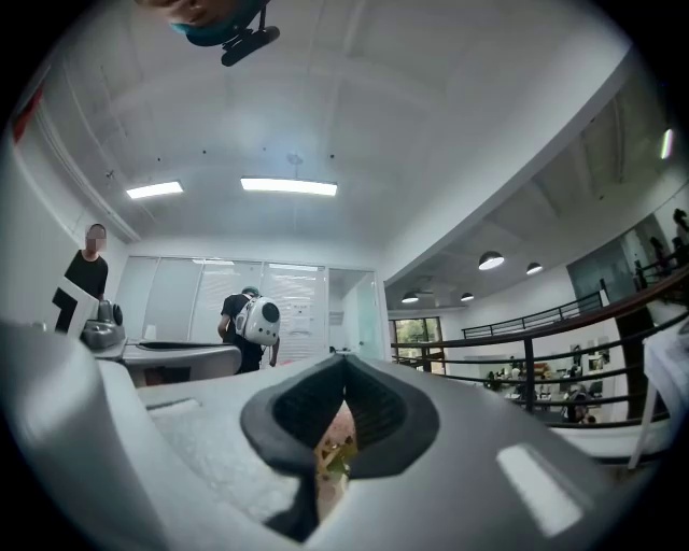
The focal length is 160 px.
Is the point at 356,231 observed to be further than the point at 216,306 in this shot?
Yes

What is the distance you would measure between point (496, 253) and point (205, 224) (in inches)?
220.81

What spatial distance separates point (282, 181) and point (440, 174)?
1950 millimetres

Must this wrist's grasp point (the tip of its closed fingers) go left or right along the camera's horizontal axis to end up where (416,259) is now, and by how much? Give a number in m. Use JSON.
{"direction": "right", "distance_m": 1.034}

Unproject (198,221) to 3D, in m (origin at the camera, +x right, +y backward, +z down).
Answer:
(-3.015, -2.546, -1.099)

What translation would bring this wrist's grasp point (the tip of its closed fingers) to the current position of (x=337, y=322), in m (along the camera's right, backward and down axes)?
(-0.155, -2.747, 0.801)

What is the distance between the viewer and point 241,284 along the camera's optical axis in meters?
2.441

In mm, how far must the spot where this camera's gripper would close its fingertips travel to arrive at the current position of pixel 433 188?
2396

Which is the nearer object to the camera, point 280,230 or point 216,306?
point 216,306

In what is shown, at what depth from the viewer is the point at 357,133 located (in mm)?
1914

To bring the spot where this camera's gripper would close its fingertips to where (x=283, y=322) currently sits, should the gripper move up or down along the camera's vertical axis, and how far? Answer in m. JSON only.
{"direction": "down", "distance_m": 0.684}

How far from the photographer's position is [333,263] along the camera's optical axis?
9.753ft

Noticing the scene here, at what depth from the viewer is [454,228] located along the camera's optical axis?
158.3cm

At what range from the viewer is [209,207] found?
260.6 cm

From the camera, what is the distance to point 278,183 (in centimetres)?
172.4

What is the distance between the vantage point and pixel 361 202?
303.5cm

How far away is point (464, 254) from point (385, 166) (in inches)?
160.15

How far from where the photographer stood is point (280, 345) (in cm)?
223.3

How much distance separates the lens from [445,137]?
58.52 inches

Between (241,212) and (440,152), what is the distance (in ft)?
11.613

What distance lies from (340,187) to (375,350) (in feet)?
9.997

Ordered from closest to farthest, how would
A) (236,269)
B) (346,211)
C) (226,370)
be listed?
(226,370) < (236,269) < (346,211)

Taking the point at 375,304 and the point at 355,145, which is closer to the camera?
the point at 355,145

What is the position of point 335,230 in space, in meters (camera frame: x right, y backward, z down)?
(-0.226, -3.221, -0.896)

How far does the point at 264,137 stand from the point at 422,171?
93.46 inches

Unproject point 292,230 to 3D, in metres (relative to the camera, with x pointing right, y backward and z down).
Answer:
(-1.048, -2.995, -0.854)

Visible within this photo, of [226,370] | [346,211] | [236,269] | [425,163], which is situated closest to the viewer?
[226,370]
